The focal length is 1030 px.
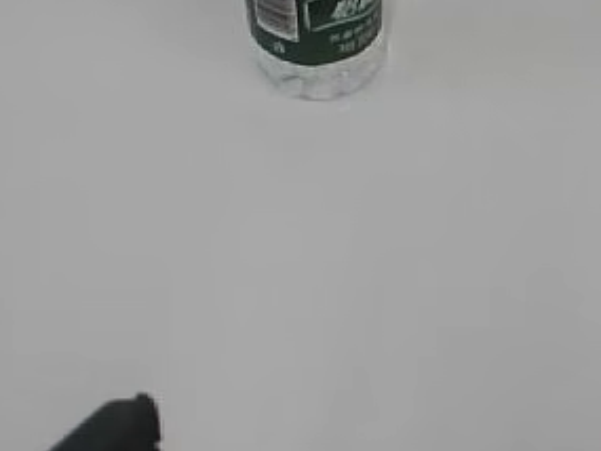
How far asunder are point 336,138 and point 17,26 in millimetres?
155

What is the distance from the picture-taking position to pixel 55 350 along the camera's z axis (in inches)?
14.98

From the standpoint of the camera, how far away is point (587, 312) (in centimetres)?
38.0

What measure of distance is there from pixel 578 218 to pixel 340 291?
10.2 centimetres

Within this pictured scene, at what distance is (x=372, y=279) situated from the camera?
0.39 m

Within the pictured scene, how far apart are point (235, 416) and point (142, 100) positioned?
0.512 ft

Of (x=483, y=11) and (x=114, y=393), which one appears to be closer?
(x=114, y=393)

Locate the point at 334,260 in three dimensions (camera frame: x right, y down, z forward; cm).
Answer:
(1.3, 1.3, 39.9)

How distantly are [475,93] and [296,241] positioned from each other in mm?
111

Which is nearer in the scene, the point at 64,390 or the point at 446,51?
the point at 64,390

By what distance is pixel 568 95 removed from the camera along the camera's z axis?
1.465 ft

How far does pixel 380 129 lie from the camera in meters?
0.44

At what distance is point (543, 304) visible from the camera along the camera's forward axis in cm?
38.3

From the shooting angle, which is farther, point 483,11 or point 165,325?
point 483,11

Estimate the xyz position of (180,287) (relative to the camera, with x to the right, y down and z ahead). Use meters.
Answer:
(-0.044, 0.023, 0.394)

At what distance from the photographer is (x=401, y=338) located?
1.239 ft

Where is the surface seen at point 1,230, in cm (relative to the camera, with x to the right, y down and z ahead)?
(-11.3, 0.2, 41.3)

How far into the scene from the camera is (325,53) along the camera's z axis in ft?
1.40

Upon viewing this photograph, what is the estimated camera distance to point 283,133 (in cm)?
43.9

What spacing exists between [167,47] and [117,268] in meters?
0.12

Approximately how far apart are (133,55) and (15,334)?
5.63 inches
